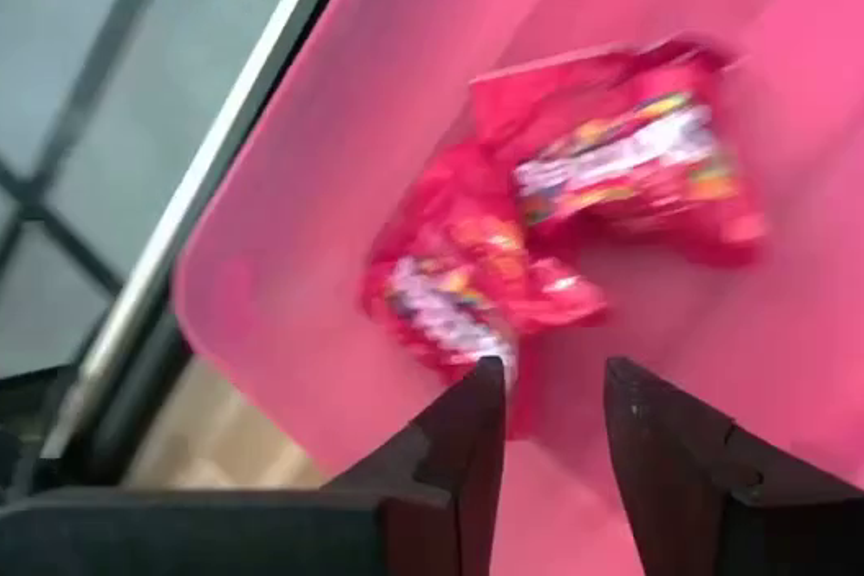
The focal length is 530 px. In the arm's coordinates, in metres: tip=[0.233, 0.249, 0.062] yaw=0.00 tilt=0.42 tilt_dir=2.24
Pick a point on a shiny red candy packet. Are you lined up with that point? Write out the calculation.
Shiny red candy packet: at (598, 120)
Going straight down, the gripper lands at: (591, 340)
Error right in the image ~ 0.004 m
Error up in the image ~ 0.066 m
Image right, in the arm's axes = (cos(yaw), sin(yaw)) = (cos(0.00), sin(0.00)) = (1.000, 0.000)
Image up, in the arm's axes = (-sin(yaw), cos(yaw)) = (0.000, 1.000)
Move = error right * image right + error up * image up = 0.004 * (1.000, 0.000) + 0.066 * (0.000, 1.000) = (0.004, 0.066) m
Target = tip + move = (0.233, 0.249) + (0.004, 0.066) = (0.237, 0.315) m
Distance to move = sqrt(0.004**2 + 0.066**2) = 0.066 m
Lined up (within 0.02 m)? 0.066 >= 0.02, so no
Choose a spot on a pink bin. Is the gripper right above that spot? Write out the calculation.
Pink bin: at (850, 344)
Going straight down, the gripper lands at: (591, 340)
Error right in the image ~ 0.075 m
Error up in the image ~ 0.001 m
Image right, in the arm's axes = (cos(yaw), sin(yaw)) = (cos(0.00), sin(0.00)) = (1.000, 0.000)
Image up, in the arm's axes = (-sin(yaw), cos(yaw)) = (0.000, 1.000)
Move = error right * image right + error up * image up = 0.075 * (1.000, 0.000) + 0.001 * (0.000, 1.000) = (0.075, 0.001) m
Target = tip + move = (0.233, 0.249) + (0.075, 0.001) = (0.308, 0.250) m
Distance to move = sqrt(0.075**2 + 0.001**2) = 0.075 m
Lined up (within 0.02 m)? 0.075 >= 0.02, so no
